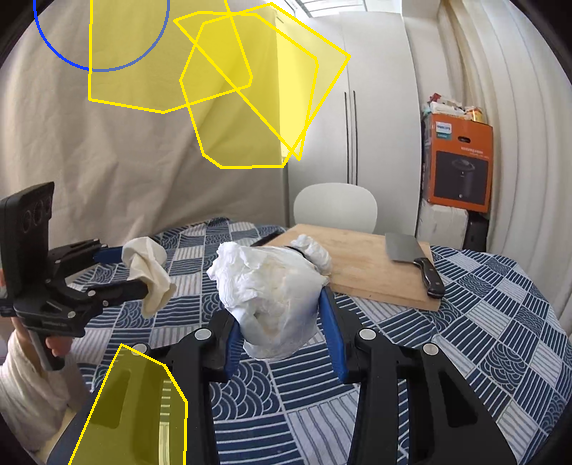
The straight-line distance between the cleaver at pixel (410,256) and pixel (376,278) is 4.3 inches.
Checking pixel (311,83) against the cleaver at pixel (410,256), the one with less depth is the cleaver at pixel (410,256).
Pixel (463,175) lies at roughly 34.0 inches from the camera.
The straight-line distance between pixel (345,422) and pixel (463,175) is 50.9 inches.
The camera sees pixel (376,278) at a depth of 12.9 inches.
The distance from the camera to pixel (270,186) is 43.6 inches.
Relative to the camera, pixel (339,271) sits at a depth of 14.2 inches.
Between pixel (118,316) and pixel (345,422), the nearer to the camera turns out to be pixel (345,422).
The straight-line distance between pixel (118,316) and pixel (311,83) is 64.5 inches.
